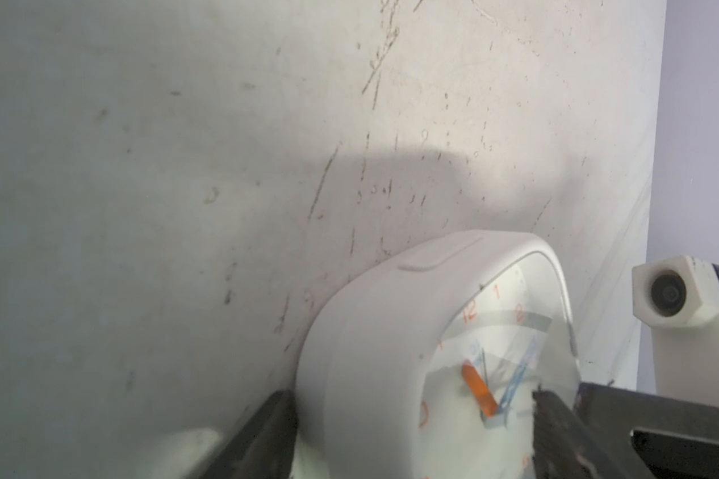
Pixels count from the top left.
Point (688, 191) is 3 centimeters above the table.
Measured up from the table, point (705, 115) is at 4 centimeters.
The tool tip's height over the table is 3 centimeters.
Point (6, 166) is 0 centimeters above the table.
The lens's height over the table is 9 centimeters.
